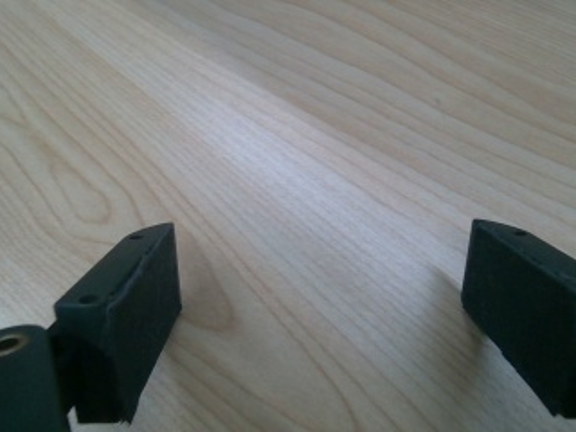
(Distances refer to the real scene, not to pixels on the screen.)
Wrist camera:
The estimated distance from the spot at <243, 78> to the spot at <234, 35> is 0.026 m.
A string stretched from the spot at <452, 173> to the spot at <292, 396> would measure 0.082 m.
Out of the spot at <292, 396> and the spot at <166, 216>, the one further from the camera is the spot at <166, 216>.
